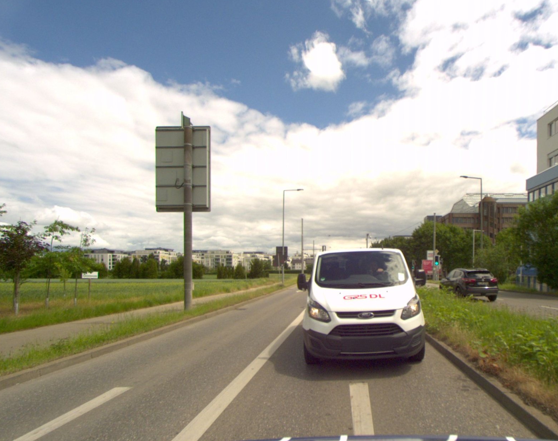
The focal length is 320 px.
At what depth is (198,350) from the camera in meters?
7.30

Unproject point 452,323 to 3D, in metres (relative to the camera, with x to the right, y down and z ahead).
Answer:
(3.59, 2.08, 5.90)

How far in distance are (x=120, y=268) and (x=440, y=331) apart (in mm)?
82298

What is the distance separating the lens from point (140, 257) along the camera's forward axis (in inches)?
3138

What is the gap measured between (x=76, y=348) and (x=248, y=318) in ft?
18.5

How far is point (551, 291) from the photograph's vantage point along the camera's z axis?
14962 mm

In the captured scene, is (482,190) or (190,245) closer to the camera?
(190,245)

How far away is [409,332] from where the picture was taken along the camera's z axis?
4156 mm

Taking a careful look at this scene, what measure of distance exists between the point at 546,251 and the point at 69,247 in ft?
92.5

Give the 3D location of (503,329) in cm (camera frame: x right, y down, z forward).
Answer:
(447, 211, 549)

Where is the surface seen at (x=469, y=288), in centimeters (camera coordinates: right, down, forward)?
(839, 289, 1263)

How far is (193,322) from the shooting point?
418 inches

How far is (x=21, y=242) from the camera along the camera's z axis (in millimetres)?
20032

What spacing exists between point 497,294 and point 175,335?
39.3 ft

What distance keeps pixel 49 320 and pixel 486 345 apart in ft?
56.6

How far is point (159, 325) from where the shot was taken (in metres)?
9.60

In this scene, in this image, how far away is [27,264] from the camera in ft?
69.8

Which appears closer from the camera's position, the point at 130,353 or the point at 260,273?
the point at 130,353

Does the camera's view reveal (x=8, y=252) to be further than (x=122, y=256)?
No

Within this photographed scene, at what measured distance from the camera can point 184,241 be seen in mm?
13757

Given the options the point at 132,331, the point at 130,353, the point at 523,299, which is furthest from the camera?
the point at 523,299

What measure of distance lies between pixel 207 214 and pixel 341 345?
10.8 meters

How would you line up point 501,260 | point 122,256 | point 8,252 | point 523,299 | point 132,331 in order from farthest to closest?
point 122,256, point 501,260, point 8,252, point 523,299, point 132,331
